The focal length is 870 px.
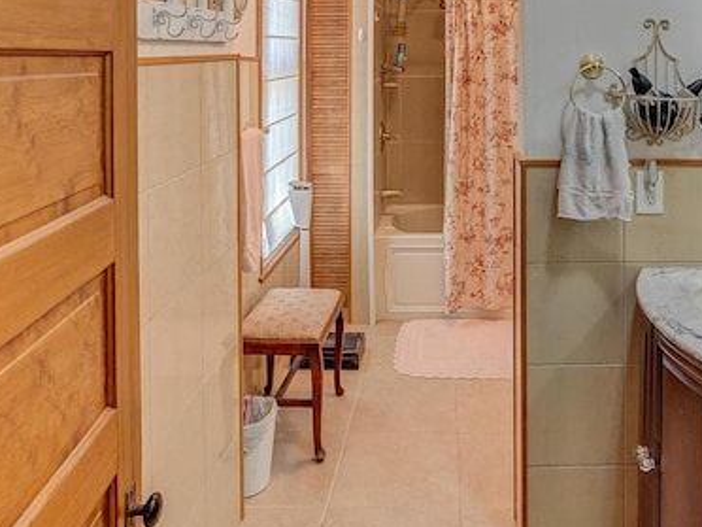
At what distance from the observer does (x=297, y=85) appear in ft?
15.4

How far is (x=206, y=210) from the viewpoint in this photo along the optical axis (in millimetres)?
2441

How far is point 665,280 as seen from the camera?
231 centimetres

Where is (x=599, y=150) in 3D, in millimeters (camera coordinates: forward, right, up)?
(2247, 660, 301)

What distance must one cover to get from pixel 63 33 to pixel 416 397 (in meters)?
3.12

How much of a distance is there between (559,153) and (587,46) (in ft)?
1.00

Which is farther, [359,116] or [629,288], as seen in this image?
[359,116]

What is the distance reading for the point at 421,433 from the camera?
11.7ft

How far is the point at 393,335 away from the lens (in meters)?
4.83

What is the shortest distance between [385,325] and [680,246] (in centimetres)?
275

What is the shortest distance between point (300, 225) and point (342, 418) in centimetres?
112

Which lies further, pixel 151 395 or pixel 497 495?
pixel 497 495

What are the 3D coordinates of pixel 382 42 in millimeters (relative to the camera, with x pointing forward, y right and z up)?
(5134, 186, 1321)

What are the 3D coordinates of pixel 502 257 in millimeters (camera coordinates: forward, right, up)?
(4889, 865, 31)

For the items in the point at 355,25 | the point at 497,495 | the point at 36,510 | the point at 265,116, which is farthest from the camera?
the point at 355,25

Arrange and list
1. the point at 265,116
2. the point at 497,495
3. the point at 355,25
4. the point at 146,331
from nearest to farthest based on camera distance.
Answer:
1. the point at 146,331
2. the point at 497,495
3. the point at 265,116
4. the point at 355,25

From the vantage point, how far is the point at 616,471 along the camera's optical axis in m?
2.51

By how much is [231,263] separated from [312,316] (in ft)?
2.75

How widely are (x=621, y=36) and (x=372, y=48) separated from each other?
2.61m

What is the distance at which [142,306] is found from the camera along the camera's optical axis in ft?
6.61

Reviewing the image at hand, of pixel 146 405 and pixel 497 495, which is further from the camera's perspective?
pixel 497 495

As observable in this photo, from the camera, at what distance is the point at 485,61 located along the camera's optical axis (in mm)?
4787

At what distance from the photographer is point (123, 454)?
1.32 m
